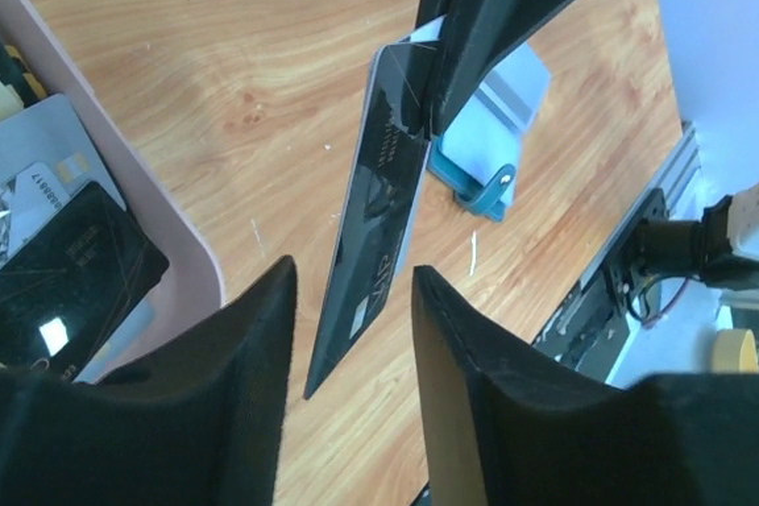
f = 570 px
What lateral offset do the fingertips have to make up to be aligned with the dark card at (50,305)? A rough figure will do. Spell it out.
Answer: Left: eleven centimetres.
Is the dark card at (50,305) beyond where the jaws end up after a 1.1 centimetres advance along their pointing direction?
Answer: Yes.
